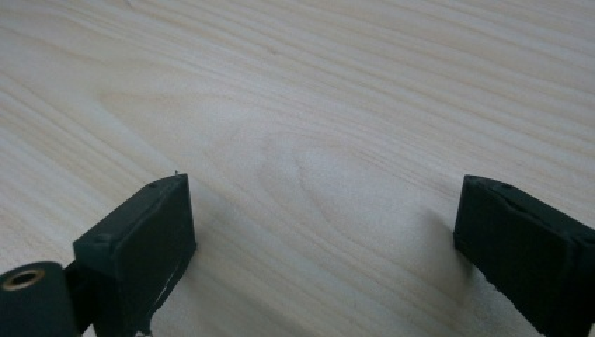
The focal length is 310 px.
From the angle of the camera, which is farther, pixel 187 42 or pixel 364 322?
pixel 187 42

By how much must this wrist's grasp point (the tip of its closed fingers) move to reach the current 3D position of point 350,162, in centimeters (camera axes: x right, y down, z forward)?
(1.1, -0.9, 0.1)

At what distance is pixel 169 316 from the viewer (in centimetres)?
8.9

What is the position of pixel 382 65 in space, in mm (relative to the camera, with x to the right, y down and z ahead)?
(38, -46, 136)

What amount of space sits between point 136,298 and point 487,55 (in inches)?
6.43

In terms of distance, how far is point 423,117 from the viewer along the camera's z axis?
0.12 m

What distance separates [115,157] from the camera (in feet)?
0.38

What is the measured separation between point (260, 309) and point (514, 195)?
0.07 metres

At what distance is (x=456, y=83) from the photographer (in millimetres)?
131

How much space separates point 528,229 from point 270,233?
0.227 feet

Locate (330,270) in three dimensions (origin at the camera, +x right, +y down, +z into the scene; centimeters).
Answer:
(1.0, 3.2, 9.6)

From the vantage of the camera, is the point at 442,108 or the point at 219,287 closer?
the point at 219,287

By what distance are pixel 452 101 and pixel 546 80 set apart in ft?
0.15

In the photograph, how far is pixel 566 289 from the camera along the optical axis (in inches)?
2.23

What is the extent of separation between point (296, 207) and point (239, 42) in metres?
0.09

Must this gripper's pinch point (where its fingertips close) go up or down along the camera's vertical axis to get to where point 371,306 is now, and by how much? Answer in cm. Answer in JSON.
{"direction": "down", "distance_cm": 3.5}

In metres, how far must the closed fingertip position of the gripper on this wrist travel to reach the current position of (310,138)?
0.02

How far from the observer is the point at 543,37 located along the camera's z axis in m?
0.14

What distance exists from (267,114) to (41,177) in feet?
0.28

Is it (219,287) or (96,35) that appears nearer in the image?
(219,287)

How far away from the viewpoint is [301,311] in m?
0.09

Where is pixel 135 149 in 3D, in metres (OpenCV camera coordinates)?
(-0.062, -0.007, 0.116)

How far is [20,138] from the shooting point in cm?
11.8

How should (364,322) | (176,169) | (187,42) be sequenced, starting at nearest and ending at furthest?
(364,322), (176,169), (187,42)

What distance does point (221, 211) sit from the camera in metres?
0.10

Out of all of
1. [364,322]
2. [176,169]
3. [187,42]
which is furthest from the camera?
[187,42]

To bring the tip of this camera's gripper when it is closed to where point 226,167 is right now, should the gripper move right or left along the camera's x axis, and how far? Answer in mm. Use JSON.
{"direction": "left", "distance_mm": 35}
